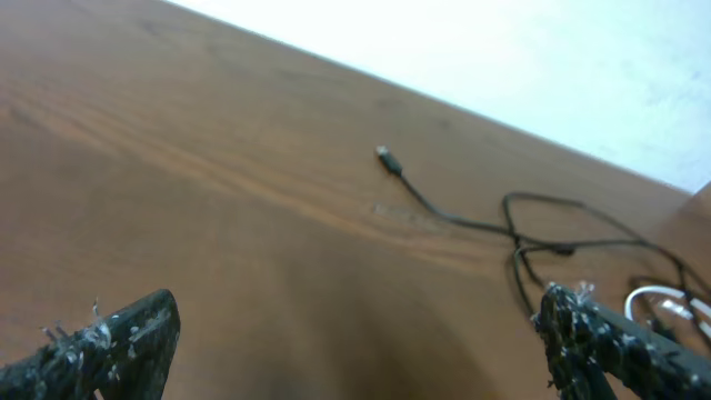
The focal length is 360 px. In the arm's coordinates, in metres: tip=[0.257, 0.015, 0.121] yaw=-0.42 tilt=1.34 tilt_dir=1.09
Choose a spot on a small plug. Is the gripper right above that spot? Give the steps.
Small plug: at (389, 161)
Spot straight below the gripper: below the picture
Offset right in the picture ≈ 0.069 m
Offset up in the picture ≈ 0.277 m
Picture right, in the arm's axes = (cos(yaw), sin(yaw)) = (cos(-0.42), sin(-0.42)) = (0.913, -0.408)
Picture up, in the arm's axes = (-sin(yaw), cos(yaw)) = (0.408, 0.913)
Move = offset right × picture right + offset up × picture up = 0.069 × (0.913, -0.408) + 0.277 × (0.408, 0.913) = (0.176, 0.225) m
Goal = tip + move = (0.257, 0.015) + (0.176, 0.225) = (0.433, 0.240) m
Distance to move = √(0.176² + 0.225²) = 0.286 m
Lined up (within 0.02 m)? 0.286 ≥ 0.02, so no
